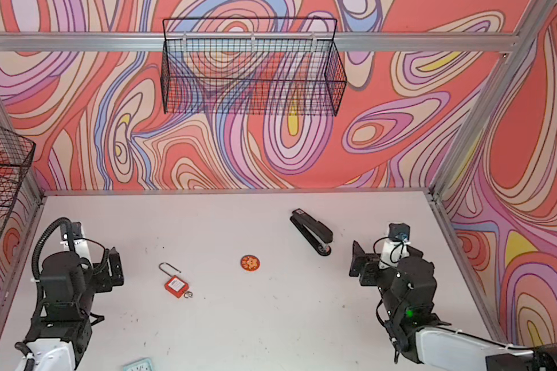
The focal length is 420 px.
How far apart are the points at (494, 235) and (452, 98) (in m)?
0.361
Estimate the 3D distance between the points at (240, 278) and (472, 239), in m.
0.643
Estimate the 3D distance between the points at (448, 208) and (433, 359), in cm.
76.0
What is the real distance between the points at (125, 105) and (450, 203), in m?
0.971
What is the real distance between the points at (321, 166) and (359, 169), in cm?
11.7
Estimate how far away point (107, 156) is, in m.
1.182
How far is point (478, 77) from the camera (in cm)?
102.2
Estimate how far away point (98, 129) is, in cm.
111.9
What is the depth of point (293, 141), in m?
1.167
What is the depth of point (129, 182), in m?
1.251
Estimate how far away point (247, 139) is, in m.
1.157
